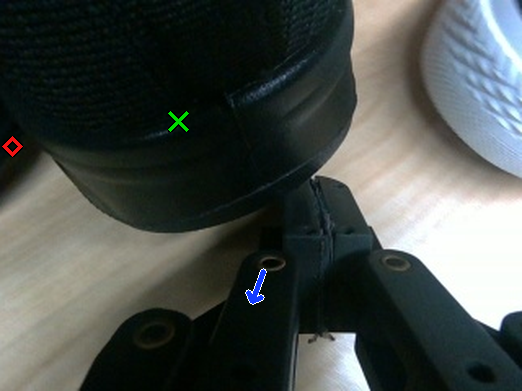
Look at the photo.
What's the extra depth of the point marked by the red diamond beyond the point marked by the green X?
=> 37 millimetres
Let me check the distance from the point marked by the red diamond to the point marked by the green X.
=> 65 millimetres
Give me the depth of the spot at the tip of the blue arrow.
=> 62 millimetres
